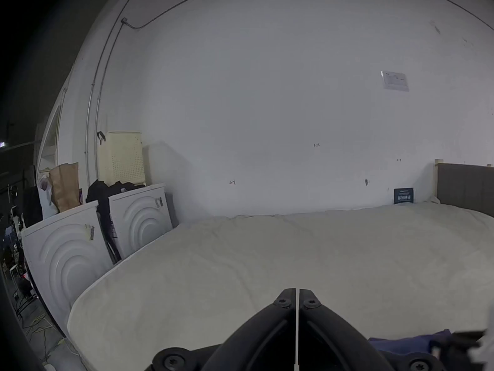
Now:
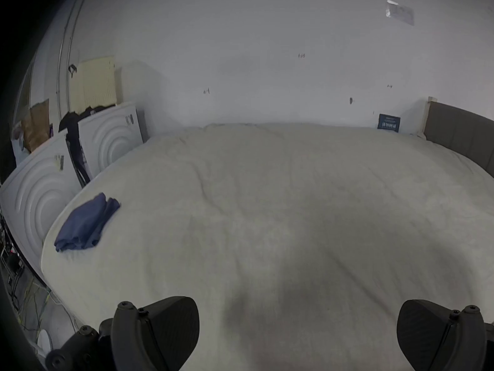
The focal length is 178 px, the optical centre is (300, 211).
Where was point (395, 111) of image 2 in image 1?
[407, 183]
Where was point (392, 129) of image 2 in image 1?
[408, 201]
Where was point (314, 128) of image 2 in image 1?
[336, 216]
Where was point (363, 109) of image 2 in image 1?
[377, 187]
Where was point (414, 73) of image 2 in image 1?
[418, 140]
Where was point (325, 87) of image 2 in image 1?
[340, 173]
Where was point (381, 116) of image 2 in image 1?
[395, 191]
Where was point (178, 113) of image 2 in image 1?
[205, 201]
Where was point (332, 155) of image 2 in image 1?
[360, 251]
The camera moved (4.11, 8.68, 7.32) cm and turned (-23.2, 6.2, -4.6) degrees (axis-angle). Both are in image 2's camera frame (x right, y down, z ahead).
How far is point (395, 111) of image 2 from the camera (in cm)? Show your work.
In image 1: (407, 183)
Lens distortion: too large to triangulate
Depth by eye ≈ 103.3 cm
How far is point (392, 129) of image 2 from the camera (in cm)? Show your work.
In image 1: (408, 201)
Lens distortion: too large to triangulate
Depth by eye ≈ 111.3 cm
